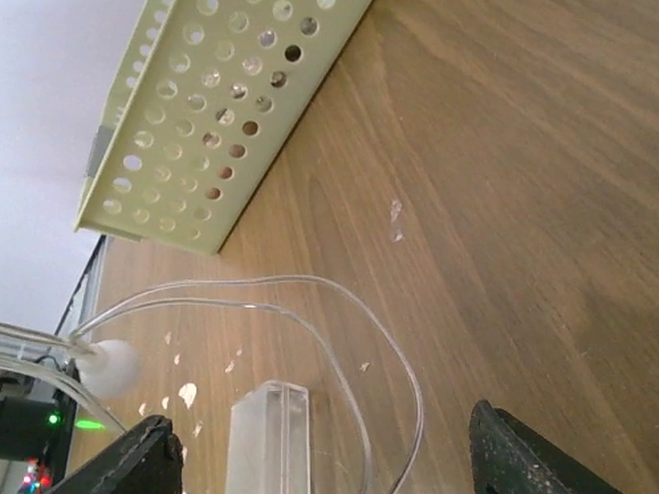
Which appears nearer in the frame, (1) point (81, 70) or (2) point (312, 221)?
(2) point (312, 221)

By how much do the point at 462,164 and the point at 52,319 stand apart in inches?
34.70

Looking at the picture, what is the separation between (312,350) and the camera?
0.200 metres

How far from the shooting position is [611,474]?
0.324 ft

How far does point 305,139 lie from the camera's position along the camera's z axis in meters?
0.273

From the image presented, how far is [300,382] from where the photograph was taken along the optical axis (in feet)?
0.654

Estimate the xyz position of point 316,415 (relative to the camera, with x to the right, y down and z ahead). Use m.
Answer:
(-0.005, 0.060, 0.184)

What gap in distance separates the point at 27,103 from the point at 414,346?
650 mm

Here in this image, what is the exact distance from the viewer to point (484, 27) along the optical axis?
0.589 ft

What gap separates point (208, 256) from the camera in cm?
34.2

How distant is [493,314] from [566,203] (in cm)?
3.3

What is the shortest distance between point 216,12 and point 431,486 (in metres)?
0.213

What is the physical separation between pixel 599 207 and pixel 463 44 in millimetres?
92

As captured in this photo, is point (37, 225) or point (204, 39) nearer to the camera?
point (204, 39)

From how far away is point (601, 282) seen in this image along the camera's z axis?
11.4 centimetres

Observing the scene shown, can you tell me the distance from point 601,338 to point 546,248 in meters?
0.027

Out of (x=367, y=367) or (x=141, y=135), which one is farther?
(x=141, y=135)

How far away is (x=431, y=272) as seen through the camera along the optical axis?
0.160 metres

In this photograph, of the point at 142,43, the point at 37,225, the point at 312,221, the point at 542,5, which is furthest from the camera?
the point at 37,225

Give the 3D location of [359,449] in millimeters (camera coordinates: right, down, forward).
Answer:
(9, 63, 159)

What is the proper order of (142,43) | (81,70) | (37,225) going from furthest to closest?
(37,225) → (81,70) → (142,43)

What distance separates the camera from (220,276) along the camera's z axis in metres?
0.310

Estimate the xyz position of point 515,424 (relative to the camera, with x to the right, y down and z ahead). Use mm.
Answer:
(29, 28, 81)
